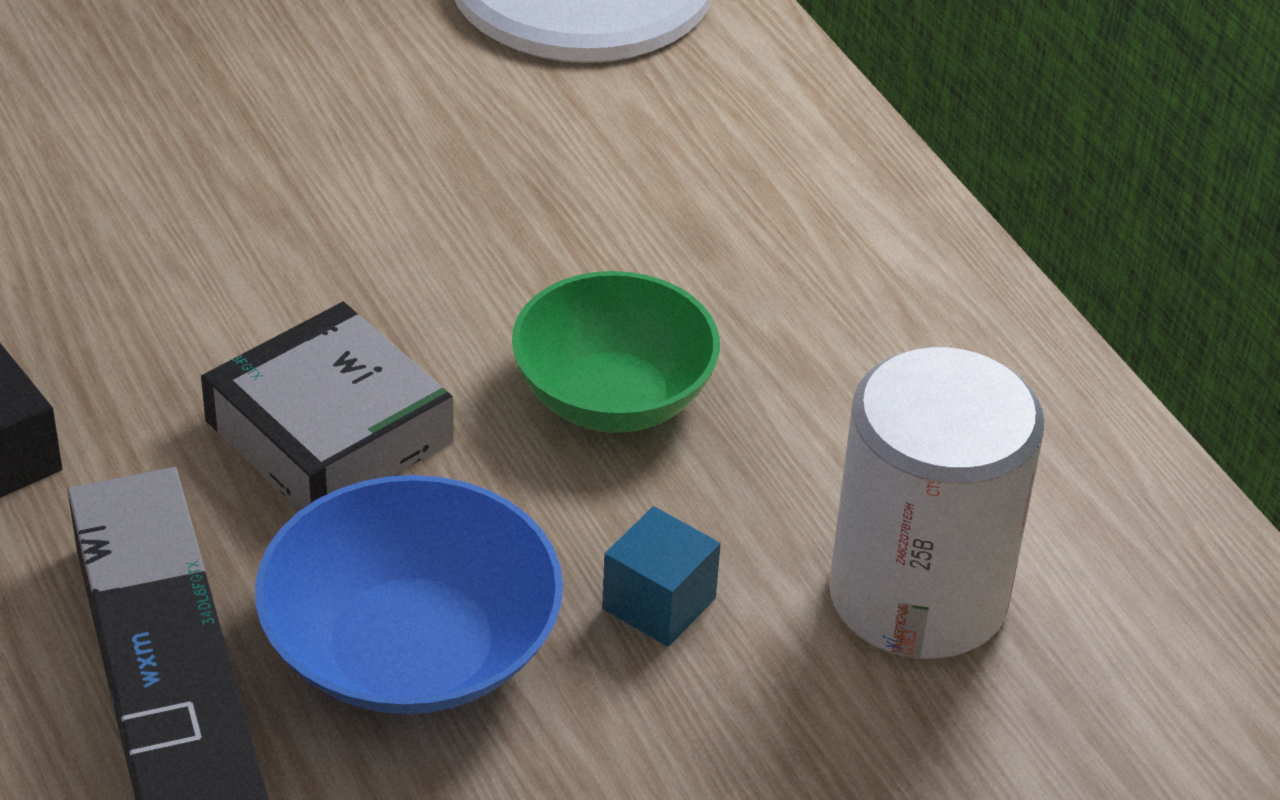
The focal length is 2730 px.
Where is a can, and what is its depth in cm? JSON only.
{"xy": [934, 501], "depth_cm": 103.3}
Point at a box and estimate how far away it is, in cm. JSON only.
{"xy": [327, 406], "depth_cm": 115.1}
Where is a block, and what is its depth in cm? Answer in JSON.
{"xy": [660, 575], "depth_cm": 108.3}
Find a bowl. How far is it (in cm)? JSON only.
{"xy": [615, 349], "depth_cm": 121.8}
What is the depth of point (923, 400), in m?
1.050
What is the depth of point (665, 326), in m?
1.213
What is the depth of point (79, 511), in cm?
108.9
